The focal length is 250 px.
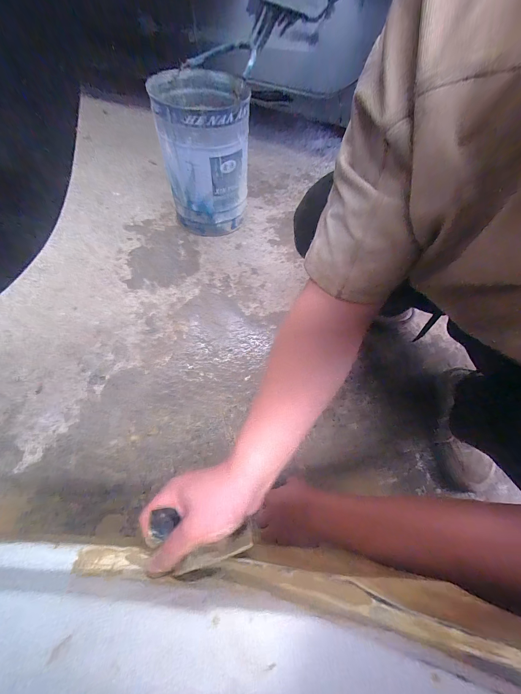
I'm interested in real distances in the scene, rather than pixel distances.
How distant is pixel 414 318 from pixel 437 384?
0.210 meters

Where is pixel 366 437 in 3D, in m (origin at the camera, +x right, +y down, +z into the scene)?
(0.258, 0.221, 0.611)

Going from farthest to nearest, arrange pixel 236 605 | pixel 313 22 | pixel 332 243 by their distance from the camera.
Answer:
pixel 313 22
pixel 332 243
pixel 236 605

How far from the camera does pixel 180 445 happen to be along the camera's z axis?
22.45 inches

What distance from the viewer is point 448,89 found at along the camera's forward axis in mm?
153

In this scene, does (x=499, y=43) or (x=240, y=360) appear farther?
(x=240, y=360)

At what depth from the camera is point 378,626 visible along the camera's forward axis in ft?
0.492

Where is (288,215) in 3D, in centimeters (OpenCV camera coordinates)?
(11.3, -52.9, 101.2)

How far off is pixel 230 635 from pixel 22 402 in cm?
69.9

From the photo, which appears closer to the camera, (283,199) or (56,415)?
(56,415)

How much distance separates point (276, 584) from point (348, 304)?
277 mm

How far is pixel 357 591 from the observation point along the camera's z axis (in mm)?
169

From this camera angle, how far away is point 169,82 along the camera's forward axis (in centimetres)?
70.1

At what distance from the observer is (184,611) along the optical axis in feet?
0.632

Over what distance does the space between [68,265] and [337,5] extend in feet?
3.951

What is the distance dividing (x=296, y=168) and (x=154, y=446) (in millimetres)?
1318

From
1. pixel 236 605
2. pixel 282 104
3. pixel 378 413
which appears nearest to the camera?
pixel 236 605

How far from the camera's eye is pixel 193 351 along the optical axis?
0.686m

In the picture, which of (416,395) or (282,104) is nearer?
(416,395)

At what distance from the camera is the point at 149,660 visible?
17.6cm

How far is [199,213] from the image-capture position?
0.843 metres

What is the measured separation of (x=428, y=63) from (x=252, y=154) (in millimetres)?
1252

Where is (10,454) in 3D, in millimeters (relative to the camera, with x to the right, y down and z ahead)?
(-545, 235, 549)
